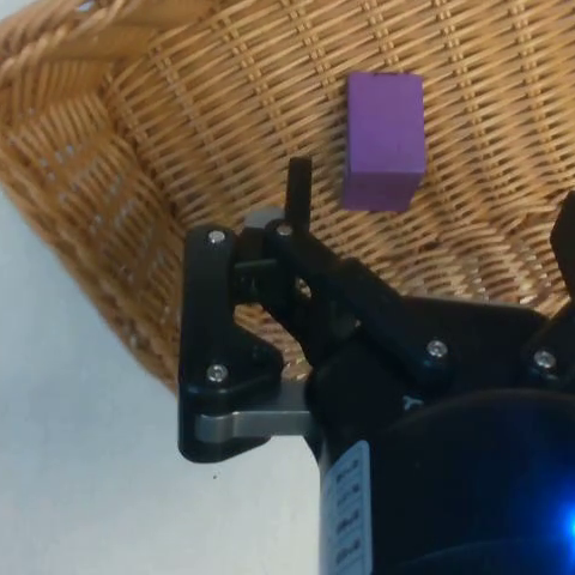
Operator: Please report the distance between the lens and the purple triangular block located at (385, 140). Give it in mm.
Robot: About 287 mm.
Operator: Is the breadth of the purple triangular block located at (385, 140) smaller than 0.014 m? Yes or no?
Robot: No.
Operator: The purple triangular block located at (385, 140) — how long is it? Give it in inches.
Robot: About 2.3 in.
